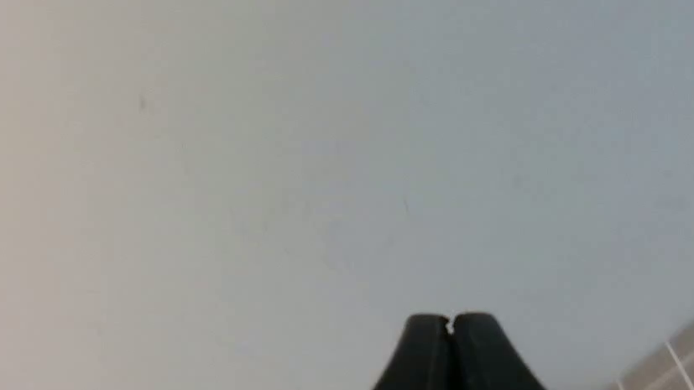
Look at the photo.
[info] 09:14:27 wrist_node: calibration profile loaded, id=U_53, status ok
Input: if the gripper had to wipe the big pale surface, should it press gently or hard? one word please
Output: gently
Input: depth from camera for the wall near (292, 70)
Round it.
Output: The camera is 19 inches from the wall near (292, 70).
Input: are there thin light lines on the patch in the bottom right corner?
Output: yes, a few thin light lines run across it.
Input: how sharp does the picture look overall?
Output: soft and a bit blurry
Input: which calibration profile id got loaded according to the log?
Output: the log says the profile id is U_53.
